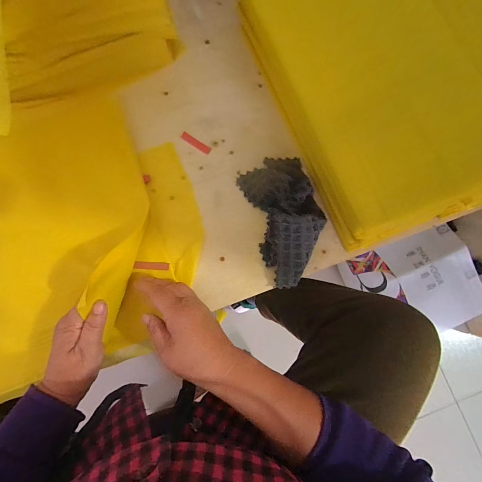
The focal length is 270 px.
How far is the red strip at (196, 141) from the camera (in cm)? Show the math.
Edges: (181, 134), (210, 152)
Real size ≈ 4.7 cm
Size in the image = √((210 - 181)² + (152 - 134)²) = 34 px
Distance from the camera = focal length × real size / size in the image = 270 × 4.7 / 34 = 37.3 cm
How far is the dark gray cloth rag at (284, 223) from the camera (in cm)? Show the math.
Edges: (264, 158), (304, 272)
Real size ≈ 15.4 cm
Size in the image = √((304 - 264)² + (272 - 158)²) = 121 px
Distance from the camera = focal length × real size / size in the image = 270 × 15.4 / 121 = 34.4 cm
